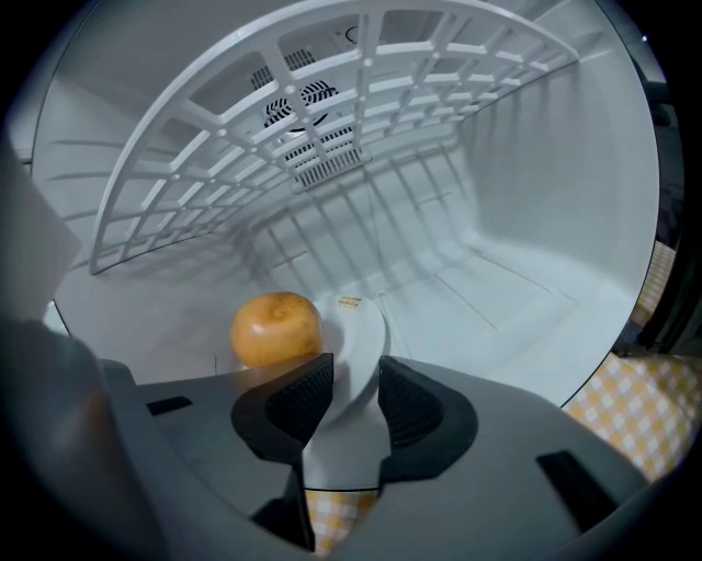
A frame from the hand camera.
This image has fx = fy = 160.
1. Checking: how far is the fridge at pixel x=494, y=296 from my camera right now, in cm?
Looks like 11.7 cm.
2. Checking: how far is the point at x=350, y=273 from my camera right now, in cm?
About 23.1 cm.
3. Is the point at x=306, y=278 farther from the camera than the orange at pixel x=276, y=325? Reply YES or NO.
YES.
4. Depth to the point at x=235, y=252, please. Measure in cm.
The point at x=235, y=252 sits about 20.6 cm away.
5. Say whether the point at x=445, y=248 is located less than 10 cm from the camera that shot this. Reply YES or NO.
NO.
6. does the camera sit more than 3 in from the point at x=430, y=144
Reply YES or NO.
YES.
